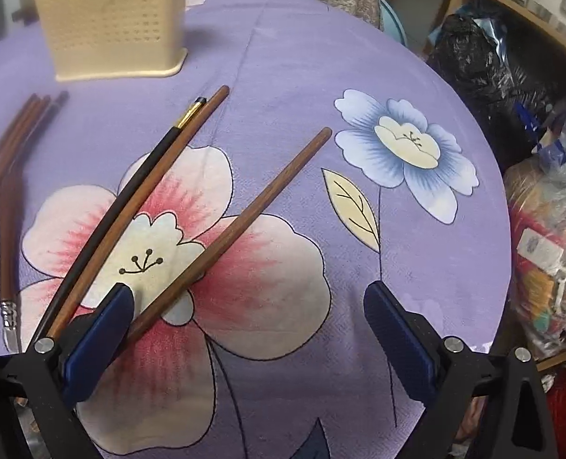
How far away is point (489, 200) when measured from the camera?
203 millimetres

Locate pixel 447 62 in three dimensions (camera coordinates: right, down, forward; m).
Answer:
(0.393, -0.364, 0.498)

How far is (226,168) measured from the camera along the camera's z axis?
165 millimetres

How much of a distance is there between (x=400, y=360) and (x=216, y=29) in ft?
1.191

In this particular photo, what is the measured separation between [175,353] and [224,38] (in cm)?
31.1

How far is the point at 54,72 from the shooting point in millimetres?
193

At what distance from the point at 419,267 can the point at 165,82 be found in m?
0.235

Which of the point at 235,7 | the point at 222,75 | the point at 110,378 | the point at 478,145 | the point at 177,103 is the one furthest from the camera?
the point at 235,7

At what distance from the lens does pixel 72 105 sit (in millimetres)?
172

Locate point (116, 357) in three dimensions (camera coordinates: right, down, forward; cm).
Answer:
(-6.8, 5.7, 10.0)

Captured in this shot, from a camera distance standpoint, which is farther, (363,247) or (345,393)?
(363,247)

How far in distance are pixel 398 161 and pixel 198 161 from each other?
5.65 inches

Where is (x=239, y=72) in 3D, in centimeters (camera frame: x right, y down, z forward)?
(-3.6, -13.9, 22.7)

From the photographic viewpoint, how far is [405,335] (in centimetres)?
8.4

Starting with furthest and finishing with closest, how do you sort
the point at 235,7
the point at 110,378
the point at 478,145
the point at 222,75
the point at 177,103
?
the point at 235,7 > the point at 478,145 > the point at 222,75 > the point at 177,103 > the point at 110,378

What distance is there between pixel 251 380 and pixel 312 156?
137 millimetres

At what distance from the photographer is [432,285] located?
150 millimetres

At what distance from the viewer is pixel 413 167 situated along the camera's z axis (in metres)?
0.201

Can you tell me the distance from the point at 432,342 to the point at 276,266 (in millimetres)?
82

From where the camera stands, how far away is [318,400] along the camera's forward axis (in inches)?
4.27

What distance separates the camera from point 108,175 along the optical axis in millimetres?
146

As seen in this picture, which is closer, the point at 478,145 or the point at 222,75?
the point at 222,75

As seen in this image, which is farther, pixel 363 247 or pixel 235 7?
pixel 235 7
